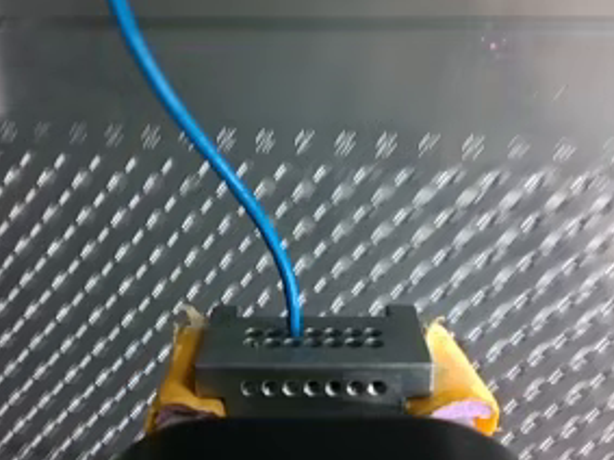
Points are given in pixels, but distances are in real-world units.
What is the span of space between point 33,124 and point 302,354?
28.0 centimetres

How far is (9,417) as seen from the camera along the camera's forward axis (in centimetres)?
40.4

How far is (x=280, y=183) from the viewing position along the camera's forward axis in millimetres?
329

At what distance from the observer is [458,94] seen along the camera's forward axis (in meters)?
0.302

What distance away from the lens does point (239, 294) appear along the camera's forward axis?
13.78 inches

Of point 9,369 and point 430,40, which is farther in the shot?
point 9,369

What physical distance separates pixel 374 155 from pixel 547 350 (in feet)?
0.431

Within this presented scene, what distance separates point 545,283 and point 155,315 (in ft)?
0.680

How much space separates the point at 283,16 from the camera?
1.007 ft

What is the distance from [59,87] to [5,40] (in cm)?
3.5

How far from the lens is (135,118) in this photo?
33.4 centimetres

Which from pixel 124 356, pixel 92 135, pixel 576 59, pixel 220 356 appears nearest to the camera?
pixel 220 356

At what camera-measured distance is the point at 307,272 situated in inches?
13.36

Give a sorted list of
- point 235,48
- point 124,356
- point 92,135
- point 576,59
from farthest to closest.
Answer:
1. point 124,356
2. point 92,135
3. point 235,48
4. point 576,59

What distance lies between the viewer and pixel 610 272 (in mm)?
312

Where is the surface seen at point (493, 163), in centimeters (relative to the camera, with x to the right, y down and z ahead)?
(8.7, -3.1, 30.7)

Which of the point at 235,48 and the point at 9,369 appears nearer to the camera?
the point at 235,48

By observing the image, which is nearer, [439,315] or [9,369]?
[439,315]

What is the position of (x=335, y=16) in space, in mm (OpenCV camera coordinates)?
(13, -97, 303)

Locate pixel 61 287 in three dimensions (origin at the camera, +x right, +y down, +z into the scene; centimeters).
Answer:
(-13.9, 3.3, 37.0)

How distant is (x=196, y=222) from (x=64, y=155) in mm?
78

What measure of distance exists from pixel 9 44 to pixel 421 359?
0.302 metres

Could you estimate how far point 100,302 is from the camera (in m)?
0.368
